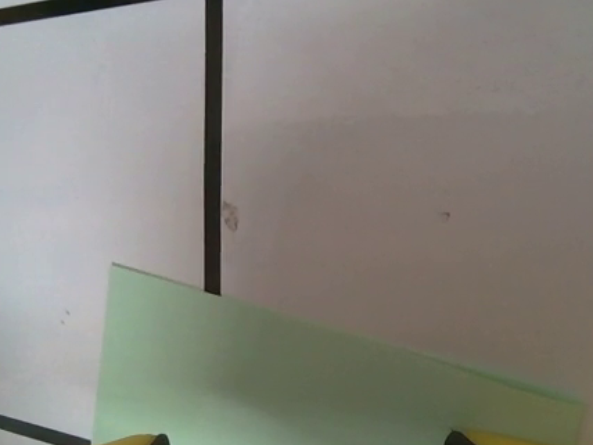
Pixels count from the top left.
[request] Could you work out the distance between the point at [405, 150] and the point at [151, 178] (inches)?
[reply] 2.1in
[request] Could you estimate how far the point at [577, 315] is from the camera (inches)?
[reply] 3.2in
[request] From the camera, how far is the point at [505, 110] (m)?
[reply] 0.084m
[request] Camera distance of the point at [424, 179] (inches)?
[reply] 3.5in
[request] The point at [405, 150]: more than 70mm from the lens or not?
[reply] yes
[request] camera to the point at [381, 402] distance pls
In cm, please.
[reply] 9.4cm
